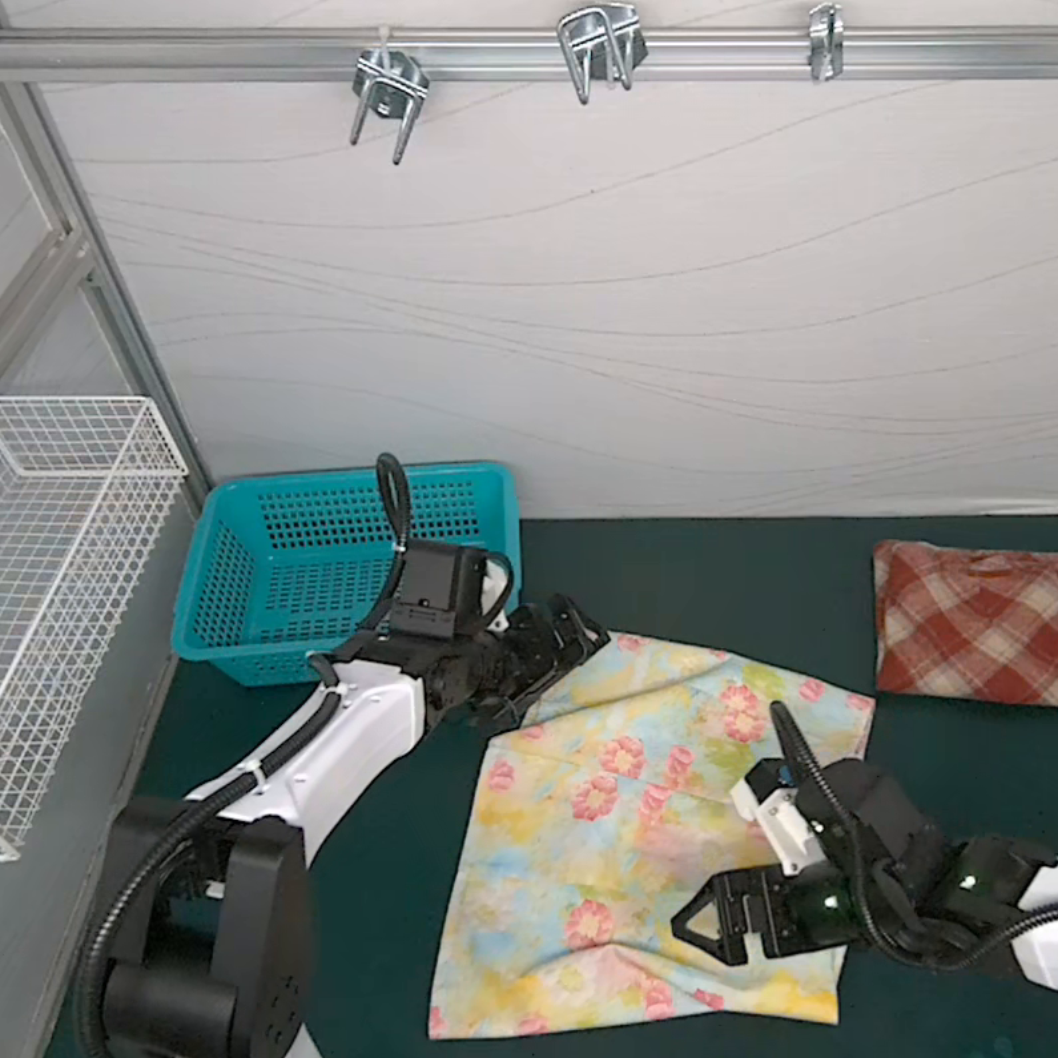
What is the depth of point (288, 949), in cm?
47.5
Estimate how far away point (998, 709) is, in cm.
106.8
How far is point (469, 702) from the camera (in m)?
0.777
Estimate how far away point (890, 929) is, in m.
0.635
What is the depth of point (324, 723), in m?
0.570
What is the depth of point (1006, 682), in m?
1.057
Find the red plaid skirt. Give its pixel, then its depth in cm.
(1000, 623), 110.7 cm
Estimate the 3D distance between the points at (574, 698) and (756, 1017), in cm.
38.9
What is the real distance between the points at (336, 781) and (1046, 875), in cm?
42.5
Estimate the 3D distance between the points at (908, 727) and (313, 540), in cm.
73.4
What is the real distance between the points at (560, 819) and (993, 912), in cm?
48.4
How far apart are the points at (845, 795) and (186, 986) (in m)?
0.389
